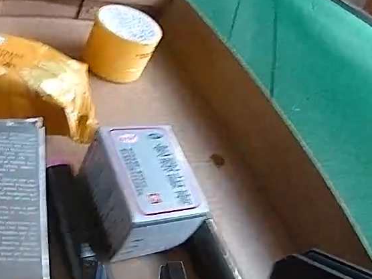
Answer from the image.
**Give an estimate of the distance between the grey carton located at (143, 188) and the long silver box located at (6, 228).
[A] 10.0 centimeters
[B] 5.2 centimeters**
B

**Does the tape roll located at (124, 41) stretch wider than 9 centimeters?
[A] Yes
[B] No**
B

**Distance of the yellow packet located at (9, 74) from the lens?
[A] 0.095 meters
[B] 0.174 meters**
B

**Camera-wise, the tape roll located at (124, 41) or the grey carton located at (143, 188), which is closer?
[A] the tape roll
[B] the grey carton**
B

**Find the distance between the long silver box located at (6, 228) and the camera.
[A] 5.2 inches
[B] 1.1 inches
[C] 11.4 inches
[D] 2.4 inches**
A

